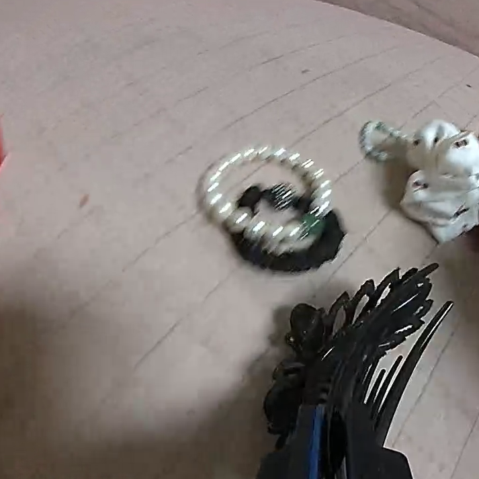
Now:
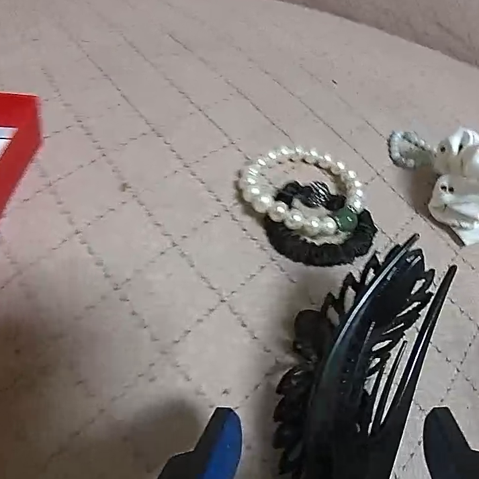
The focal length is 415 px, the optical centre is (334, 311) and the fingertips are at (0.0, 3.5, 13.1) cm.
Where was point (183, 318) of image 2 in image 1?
[148, 334]
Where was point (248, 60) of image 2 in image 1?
[214, 53]
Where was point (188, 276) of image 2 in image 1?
[150, 291]
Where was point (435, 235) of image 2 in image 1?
[409, 233]
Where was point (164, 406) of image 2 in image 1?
[136, 421]
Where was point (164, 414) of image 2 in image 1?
[138, 428]
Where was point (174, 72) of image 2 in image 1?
[137, 72]
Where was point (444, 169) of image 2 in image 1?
[418, 164]
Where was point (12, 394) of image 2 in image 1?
out of view
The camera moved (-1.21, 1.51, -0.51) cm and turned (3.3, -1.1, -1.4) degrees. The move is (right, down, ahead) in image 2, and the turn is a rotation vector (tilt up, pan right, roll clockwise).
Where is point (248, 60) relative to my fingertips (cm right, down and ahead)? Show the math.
In image 1: (214, 53)
Lens distortion: too large to triangulate
Depth: about 26.1 cm
Right of the camera: about -6.3 cm
Down from the camera: about -18.5 cm
From the fingertips = (right, down, depth) - fingertips = (-6.3, -18.5, 26.1) - (0.0, 3.5, 13.1) = (-6.3, -22.0, 13.0) cm
Is that point where the fingertips would close? no
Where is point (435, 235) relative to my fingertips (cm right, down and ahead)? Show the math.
In image 1: (409, 233)
Lens distortion: small
Without the rotation = (409, 233) rotated by (-3.3, 1.1, 1.4) degrees = (418, 259)
Disparity in y = 259 - 235 = 24 px
Pixels from centre = 259 - 311 = -52 px
Depth = (focal length * move down - pixels from centre * move ahead) / disparity = (415 * 1.51 - (-52) * (-0.51)) / 24 = (626.65 - 26.52) / 24 = 600.13 / 24 = 25.0 cm
Right of the camera: about 6.3 cm
Down from the camera: about -4.7 cm
From the fingertips = (right, down, depth) - fingertips = (6.3, -4.7, 25.0) - (0.0, 3.5, 13.1) = (6.3, -8.2, 11.9) cm
Is that point where the fingertips would close? no
